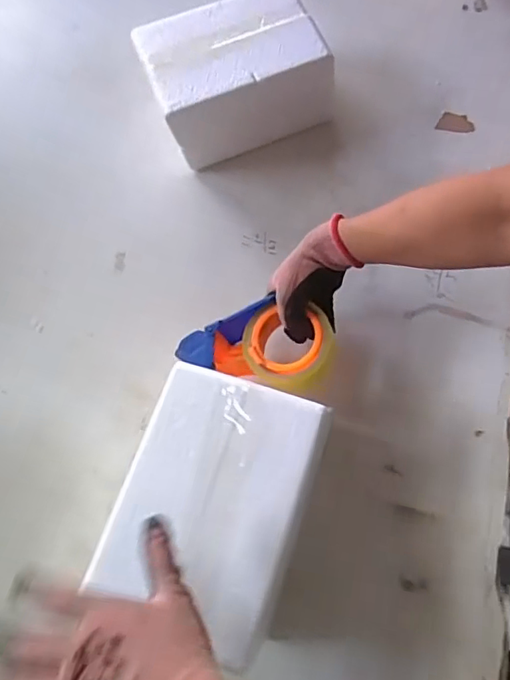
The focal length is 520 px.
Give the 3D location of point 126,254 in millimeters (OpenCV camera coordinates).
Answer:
(-162, -116, 704)

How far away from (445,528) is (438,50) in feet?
2.322

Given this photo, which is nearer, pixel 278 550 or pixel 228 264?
pixel 278 550

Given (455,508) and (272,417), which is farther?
(455,508)

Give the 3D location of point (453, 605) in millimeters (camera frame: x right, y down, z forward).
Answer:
(200, 260, 521)

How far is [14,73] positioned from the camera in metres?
0.822

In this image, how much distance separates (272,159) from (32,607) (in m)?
0.545

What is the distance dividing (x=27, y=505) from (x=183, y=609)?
30.9 centimetres

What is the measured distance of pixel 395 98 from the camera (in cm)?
80.7

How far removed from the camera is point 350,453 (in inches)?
22.93

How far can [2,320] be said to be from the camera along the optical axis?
70.0 centimetres

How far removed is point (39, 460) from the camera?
0.646 metres

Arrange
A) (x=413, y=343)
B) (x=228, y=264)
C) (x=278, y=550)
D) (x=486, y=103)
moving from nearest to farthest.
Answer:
(x=278, y=550)
(x=413, y=343)
(x=228, y=264)
(x=486, y=103)

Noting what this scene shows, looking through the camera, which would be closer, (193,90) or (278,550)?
(278,550)

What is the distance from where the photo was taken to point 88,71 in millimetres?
791

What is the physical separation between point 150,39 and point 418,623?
0.722m

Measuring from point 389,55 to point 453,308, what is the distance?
17.75 inches

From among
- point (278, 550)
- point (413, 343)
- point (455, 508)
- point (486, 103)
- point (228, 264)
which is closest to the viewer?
point (278, 550)

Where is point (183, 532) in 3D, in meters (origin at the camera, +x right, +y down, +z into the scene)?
(-0.054, 0.156, 0.467)

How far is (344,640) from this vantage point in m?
0.533

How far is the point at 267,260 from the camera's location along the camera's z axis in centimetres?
66.7

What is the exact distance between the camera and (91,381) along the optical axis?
0.663m

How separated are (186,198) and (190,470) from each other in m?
0.378
